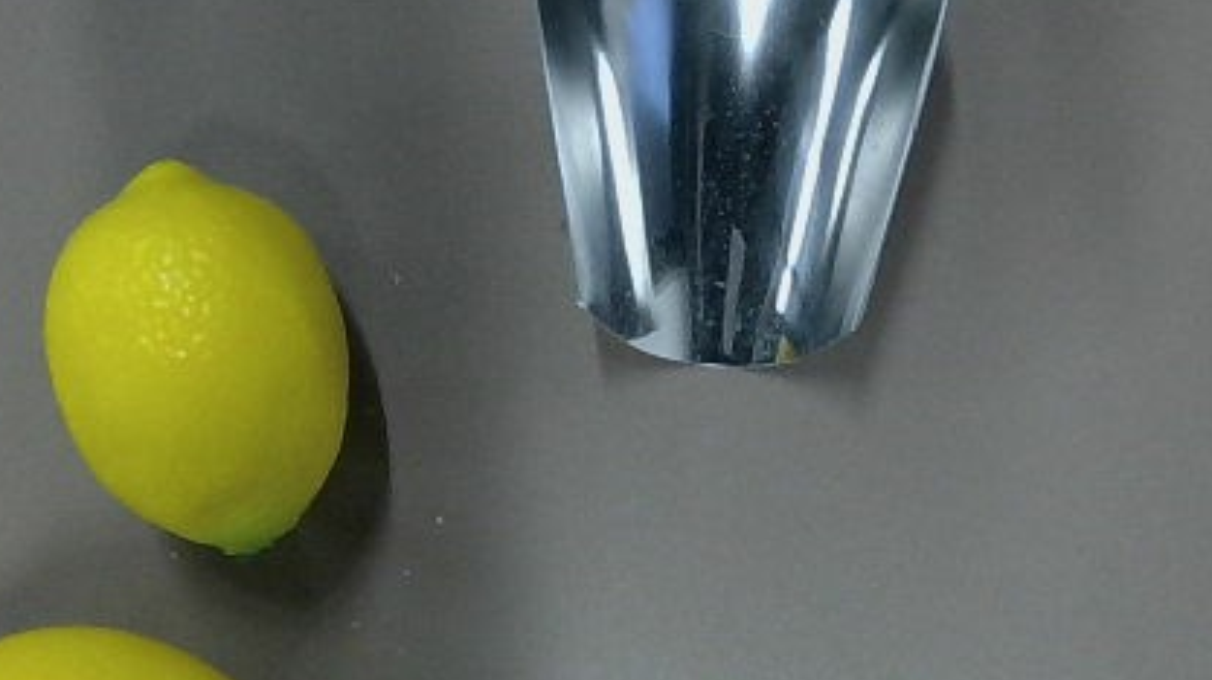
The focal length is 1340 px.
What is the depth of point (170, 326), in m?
0.29
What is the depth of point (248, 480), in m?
0.30
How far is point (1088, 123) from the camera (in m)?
0.35
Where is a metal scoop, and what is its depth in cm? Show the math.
Position in the image: (742, 65)
Edges: (539, 13), (946, 13)
Size in pixels = 946 - 539 = 407 px
Real size: about 9.7 cm
Distance = focal length * real size / size in pixels = 1340 * 9.7 / 407 = 31.9 cm
